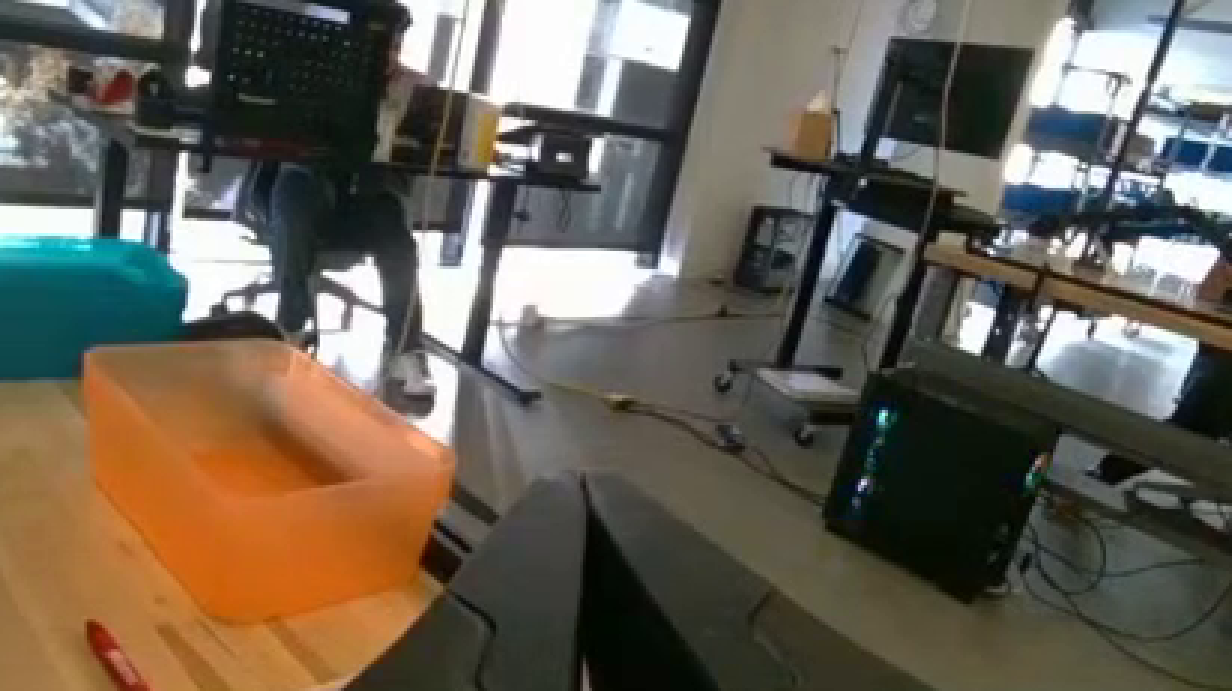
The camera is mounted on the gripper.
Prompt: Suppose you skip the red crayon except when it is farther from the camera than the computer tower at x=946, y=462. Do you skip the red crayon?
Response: yes

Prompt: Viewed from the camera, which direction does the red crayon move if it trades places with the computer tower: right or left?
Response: right

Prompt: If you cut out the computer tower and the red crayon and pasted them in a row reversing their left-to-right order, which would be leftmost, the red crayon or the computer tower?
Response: the computer tower

